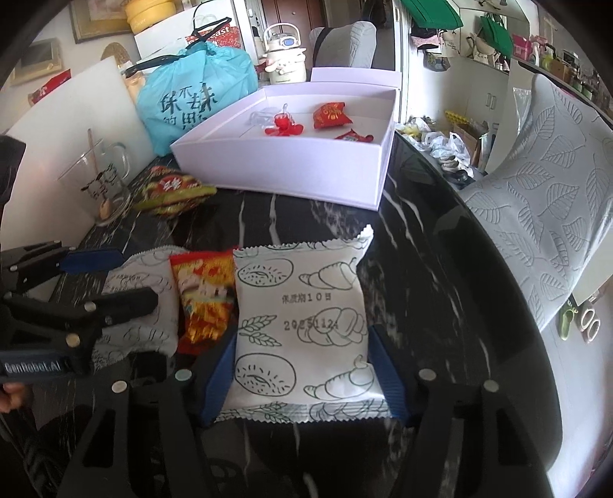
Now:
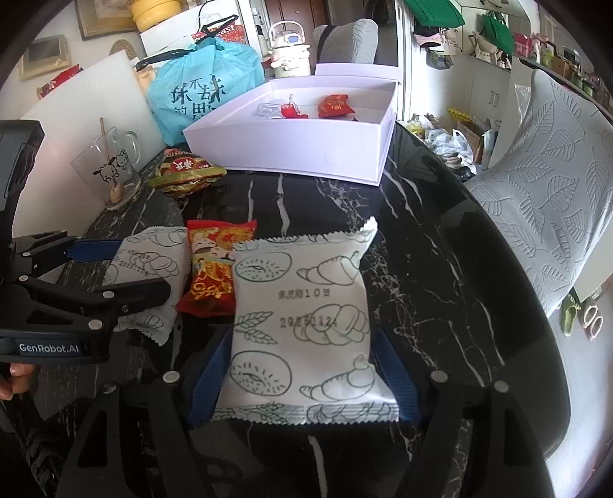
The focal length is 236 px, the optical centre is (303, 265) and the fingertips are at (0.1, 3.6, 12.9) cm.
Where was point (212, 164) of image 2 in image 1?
[201, 182]
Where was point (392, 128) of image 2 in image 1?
[391, 141]
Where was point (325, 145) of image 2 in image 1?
[321, 166]
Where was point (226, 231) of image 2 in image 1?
[211, 263]
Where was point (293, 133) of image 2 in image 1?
[285, 152]
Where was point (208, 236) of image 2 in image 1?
[194, 272]
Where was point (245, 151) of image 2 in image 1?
[235, 169]
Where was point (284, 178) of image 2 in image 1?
[277, 199]
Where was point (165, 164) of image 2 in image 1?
[152, 185]
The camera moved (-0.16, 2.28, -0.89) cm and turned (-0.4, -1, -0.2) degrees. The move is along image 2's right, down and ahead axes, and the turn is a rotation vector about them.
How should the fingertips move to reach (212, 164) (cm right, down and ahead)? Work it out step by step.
Match in image 1: (201, 182)
Lens distortion: too large to triangulate
Depth ≈ 22.9 cm
Right of the camera ≈ -10.1 cm
Down from the camera ≈ -11.1 cm
From the fingertips = (right, down, depth) - fingertips = (-10.1, -11.1, 22.9) - (0.1, 3.6, 12.9) = (-10.2, -14.7, 10.0) cm
Between the fingers? no
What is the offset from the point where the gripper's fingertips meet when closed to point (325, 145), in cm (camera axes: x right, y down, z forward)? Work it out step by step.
Match in image 1: (321, 166)
Lens distortion: too large to triangulate
Depth ≈ 18.1 cm
Right of the camera ≈ 1.9 cm
Down from the camera ≈ -10.1 cm
From the fingertips = (right, down, depth) - fingertips = (1.9, -10.1, 18.1) - (0.1, 3.6, 12.9) = (1.8, -13.7, 5.2) cm
Between the fingers? no
